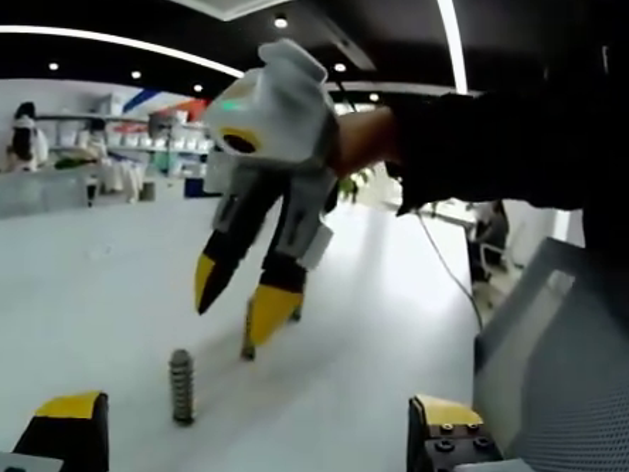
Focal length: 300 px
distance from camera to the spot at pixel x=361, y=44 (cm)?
Approximately 334.4 cm.

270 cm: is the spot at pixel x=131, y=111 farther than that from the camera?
Yes.

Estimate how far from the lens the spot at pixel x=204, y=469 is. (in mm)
Approximately 126 mm.

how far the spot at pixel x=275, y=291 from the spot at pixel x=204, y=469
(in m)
Approximately 0.128 m.

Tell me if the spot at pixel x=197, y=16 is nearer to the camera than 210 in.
Yes.

